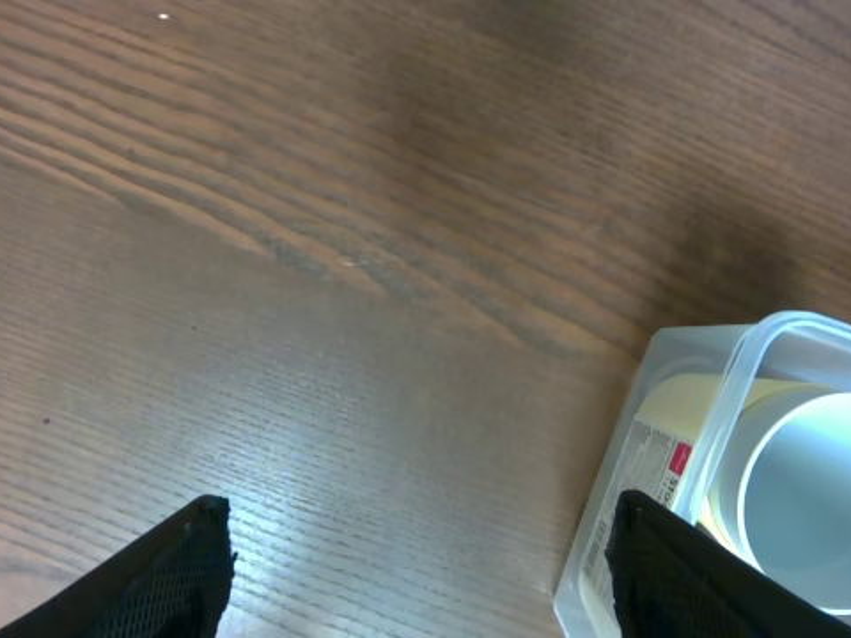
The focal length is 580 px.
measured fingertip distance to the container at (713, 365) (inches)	7
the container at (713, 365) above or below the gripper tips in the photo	above
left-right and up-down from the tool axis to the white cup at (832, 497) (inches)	right by 7, down by 4
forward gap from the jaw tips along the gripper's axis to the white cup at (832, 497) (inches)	4
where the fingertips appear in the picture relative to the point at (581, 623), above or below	above
